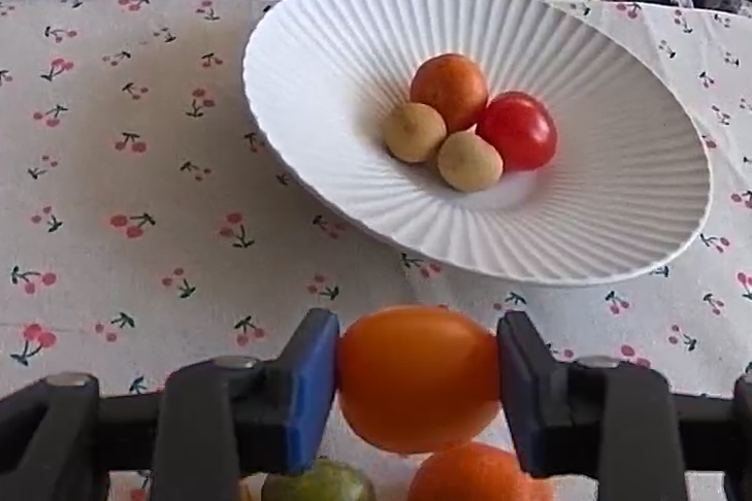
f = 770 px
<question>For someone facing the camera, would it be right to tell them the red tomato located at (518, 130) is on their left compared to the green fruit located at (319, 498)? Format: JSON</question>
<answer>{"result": "yes"}</answer>
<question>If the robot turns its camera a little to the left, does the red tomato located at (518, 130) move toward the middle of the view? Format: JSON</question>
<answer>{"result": "no"}</answer>
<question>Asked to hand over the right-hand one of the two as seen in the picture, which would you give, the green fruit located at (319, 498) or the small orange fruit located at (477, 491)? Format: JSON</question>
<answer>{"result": "the small orange fruit"}</answer>
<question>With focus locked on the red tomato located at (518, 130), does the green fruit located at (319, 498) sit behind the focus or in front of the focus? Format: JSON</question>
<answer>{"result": "in front of the focus"}</answer>
